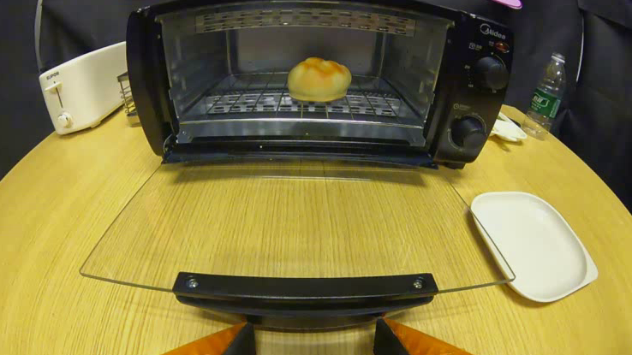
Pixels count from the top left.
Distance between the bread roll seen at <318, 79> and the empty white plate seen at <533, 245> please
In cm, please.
27.4 centimetres.
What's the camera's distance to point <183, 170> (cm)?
26.5 centimetres.
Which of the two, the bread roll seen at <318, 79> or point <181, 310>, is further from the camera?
The bread roll seen at <318, 79>.
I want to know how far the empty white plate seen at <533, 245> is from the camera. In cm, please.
18.7 centimetres.
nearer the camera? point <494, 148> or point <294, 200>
Point <294, 200>.
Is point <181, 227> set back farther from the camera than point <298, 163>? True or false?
False.
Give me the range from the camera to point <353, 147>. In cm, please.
25.1 centimetres.
